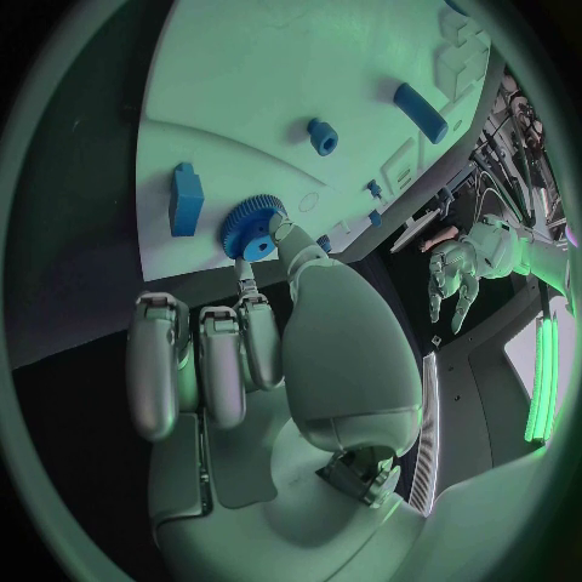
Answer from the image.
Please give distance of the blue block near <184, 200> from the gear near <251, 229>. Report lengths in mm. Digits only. 61
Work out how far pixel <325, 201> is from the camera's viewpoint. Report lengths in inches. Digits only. 6.5
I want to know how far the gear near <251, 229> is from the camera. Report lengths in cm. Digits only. 11.7
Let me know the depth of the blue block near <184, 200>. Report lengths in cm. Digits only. 5.8
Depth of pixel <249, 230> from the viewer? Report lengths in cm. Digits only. 11.7
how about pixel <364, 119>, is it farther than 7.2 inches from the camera no
